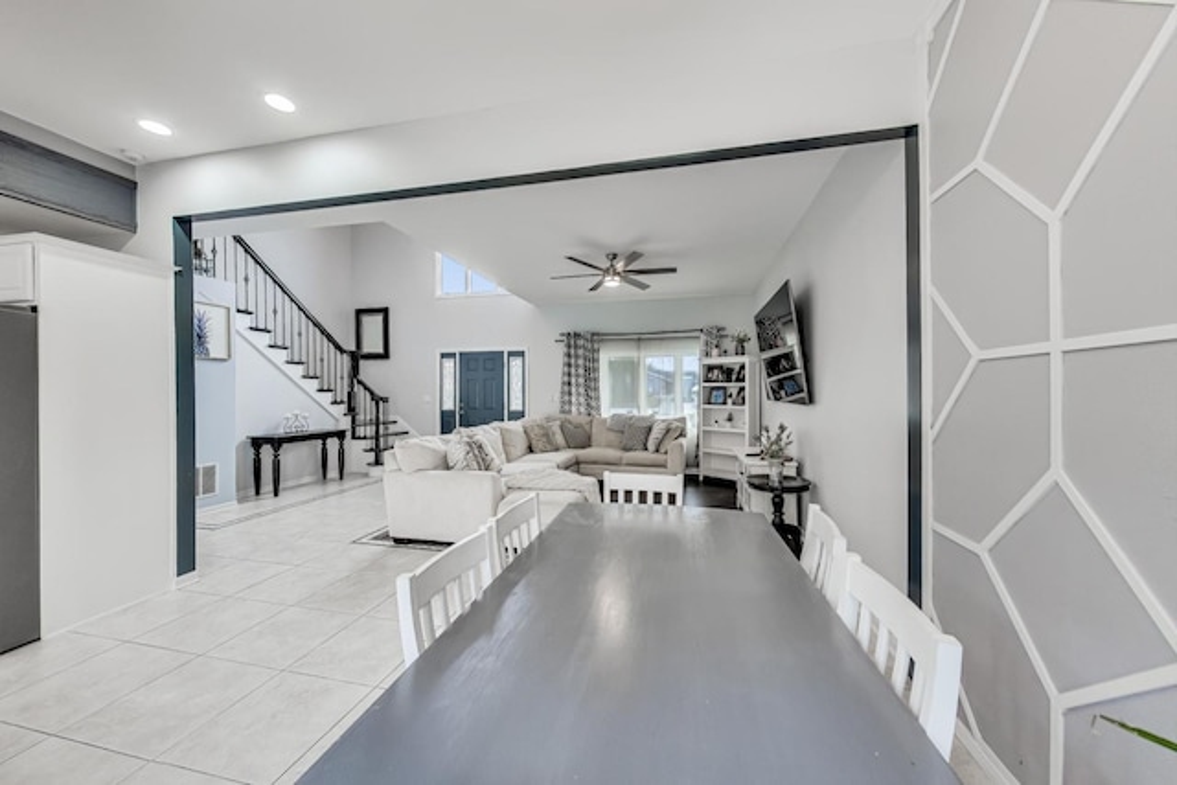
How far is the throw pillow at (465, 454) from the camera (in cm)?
409.0
